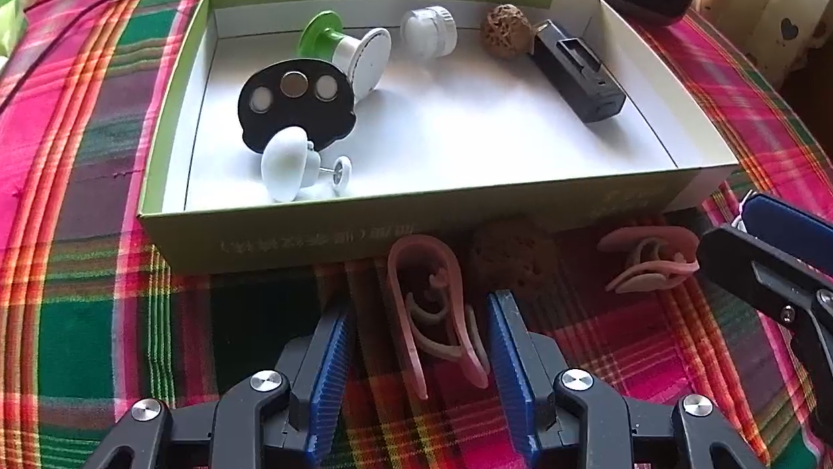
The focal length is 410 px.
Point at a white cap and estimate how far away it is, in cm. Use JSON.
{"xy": [428, 32], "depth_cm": 18.9}
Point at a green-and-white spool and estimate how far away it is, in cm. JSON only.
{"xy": [345, 49], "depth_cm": 16.5}
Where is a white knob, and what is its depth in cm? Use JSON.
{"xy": [288, 166], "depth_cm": 12.8}
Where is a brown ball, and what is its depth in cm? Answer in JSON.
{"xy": [505, 26], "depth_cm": 20.4}
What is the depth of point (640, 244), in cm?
14.5
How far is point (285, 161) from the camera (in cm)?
12.8
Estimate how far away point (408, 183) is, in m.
0.160
